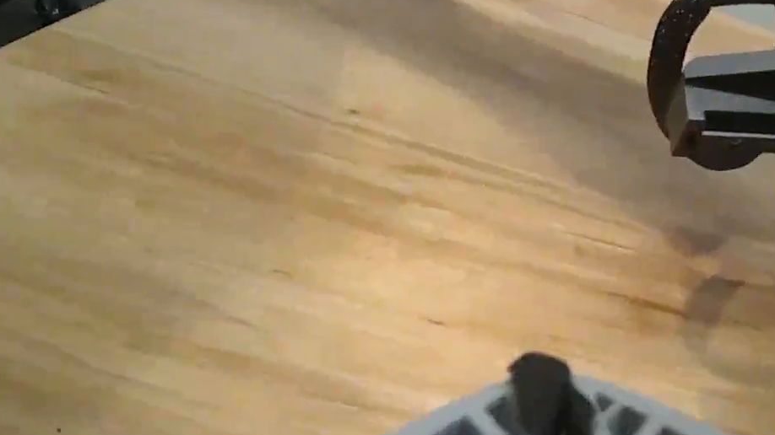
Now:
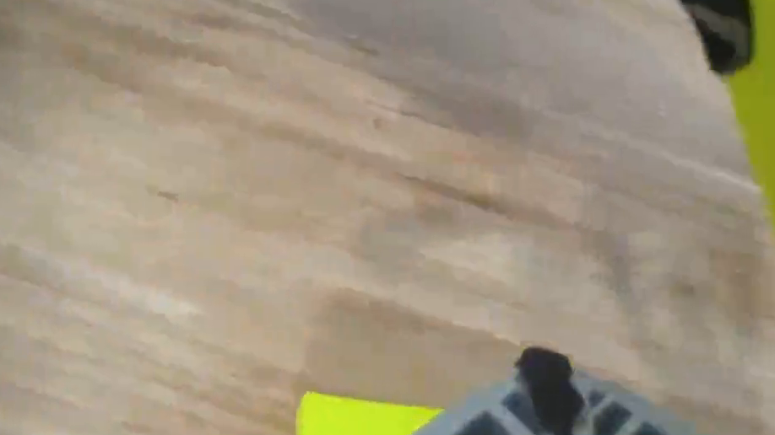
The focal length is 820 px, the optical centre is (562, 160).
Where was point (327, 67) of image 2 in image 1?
[519, 203]
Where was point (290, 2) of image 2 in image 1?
[472, 148]
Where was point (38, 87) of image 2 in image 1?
[303, 236]
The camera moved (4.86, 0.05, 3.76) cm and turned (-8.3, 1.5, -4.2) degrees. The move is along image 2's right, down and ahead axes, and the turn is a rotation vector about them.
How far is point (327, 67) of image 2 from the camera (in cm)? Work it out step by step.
Same point in image 1: (519, 203)
Lens distortion: small
Without the rotation = (519, 203) rotated by (8.3, -1.5, 4.2) degrees = (499, 80)
Disparity in x = 499 - 327 = 172 px
Pixels from centre = 499 - 562 = -63 px
Depth = (focal length * move right - pixels from centre * move ahead) / disparity = (820 * 4.86 - (-63) * 3.76) / 172 = (3985.2 - (-236.88)) / 172 = 4222.08 / 172 = 24.5 cm
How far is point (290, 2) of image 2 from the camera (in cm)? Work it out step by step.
Same point in image 1: (472, 148)
Lens distortion: small
Without the rotation = (472, 148) rotated by (8.3, -1.5, 4.2) degrees = (454, 20)
Disparity in x = 454 - 290 = 164 px
Pixels from centre = 454 - 562 = -108 px
Depth = (focal length * move right - pixels from centre * move ahead) / disparity = (820 * 4.86 - (-108) * 3.76) / 164 = (3985.2 - (-406.08)) / 164 = 4391.28 / 164 = 26.8 cm
